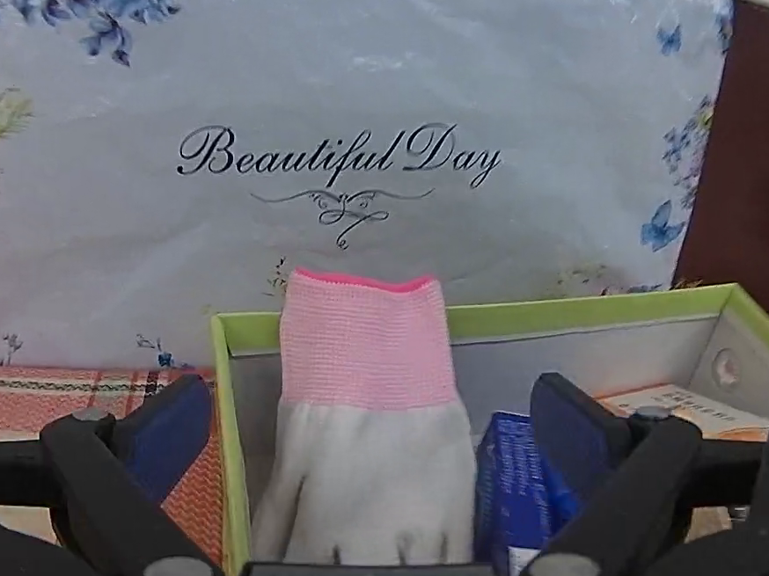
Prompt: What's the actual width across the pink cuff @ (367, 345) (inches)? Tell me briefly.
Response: The pink cuff @ (367, 345) is roughly 2.8 inches across.

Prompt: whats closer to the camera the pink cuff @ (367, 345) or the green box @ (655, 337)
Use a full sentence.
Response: Of the pink cuff @ (367, 345) and the green box @ (655, 337), the lower depth value goes to the pink cuff.

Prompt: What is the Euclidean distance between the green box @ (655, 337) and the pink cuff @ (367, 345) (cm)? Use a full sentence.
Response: distance from the green box @ (655, 337) to the pink cuff @ (367, 345) is roughly 17.5 centimetres

